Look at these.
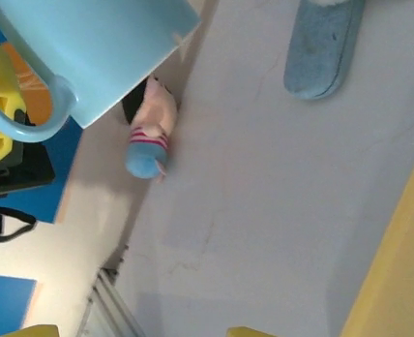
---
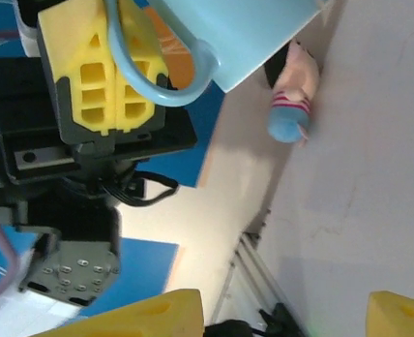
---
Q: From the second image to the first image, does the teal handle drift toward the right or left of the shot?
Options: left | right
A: left
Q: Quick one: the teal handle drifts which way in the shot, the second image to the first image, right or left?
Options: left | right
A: left
